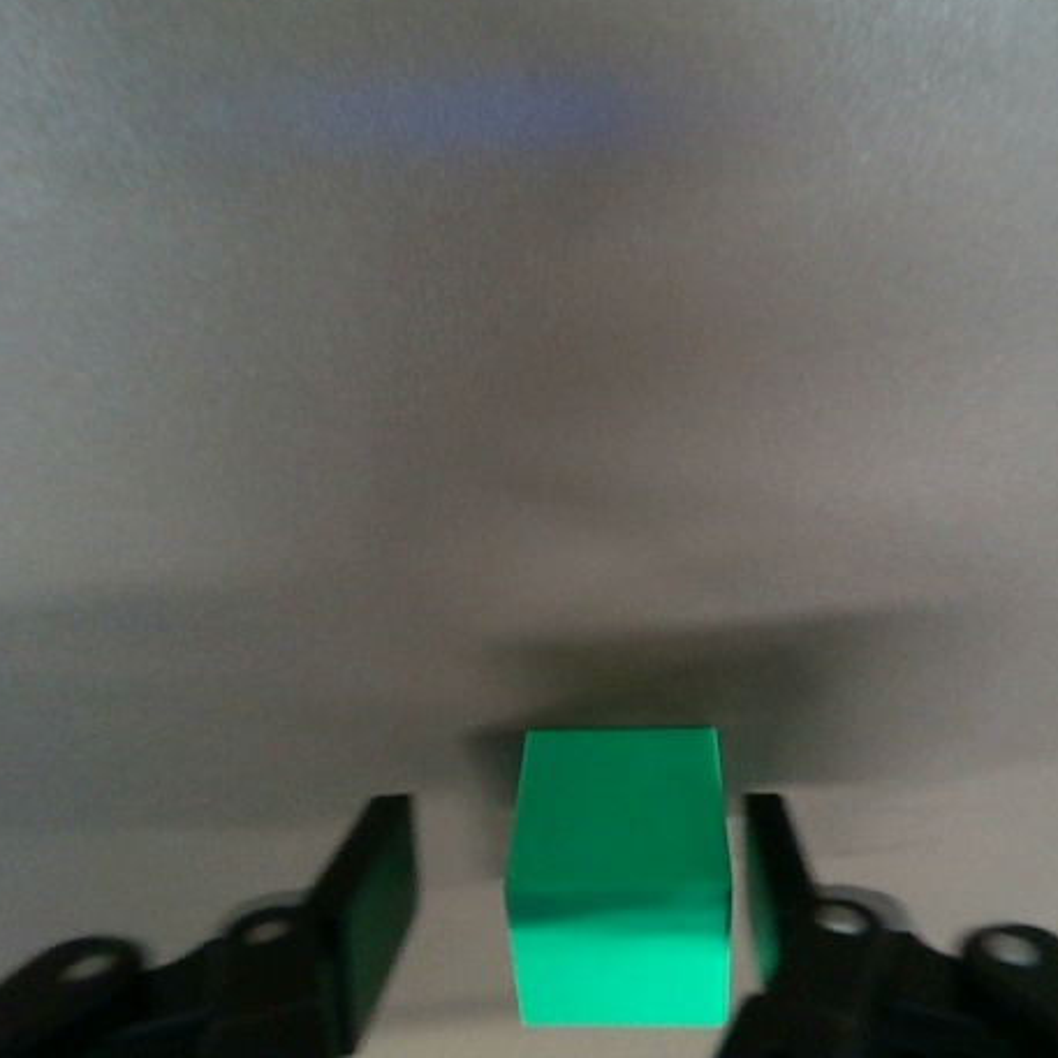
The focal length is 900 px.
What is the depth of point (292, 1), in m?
0.112
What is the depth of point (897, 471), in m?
0.142
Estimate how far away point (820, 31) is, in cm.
11.3
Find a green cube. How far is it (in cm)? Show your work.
Location: (621, 871)
Opposite edges: (508, 878), (730, 878)
Size in pixels = 730 - 508 = 222 px
Actual size ≈ 3.5 cm
Depth = focal length × actual size / size in pixels = 900 × 3.5 / 222 = 14.2 cm
